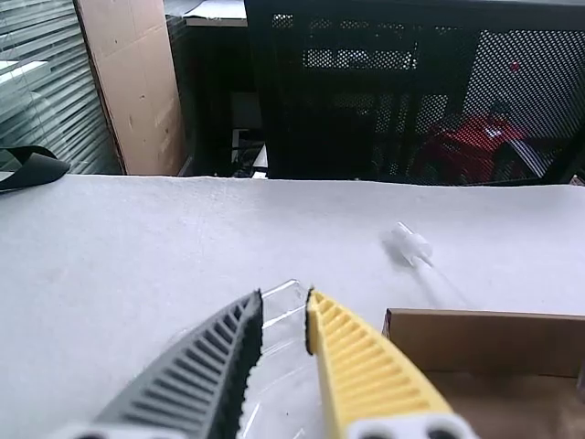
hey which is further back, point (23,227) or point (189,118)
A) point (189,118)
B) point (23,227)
A) point (189,118)
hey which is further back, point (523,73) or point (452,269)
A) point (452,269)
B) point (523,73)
B) point (523,73)
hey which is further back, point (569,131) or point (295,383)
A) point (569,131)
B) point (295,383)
A) point (569,131)
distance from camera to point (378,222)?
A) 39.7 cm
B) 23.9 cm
A) 39.7 cm
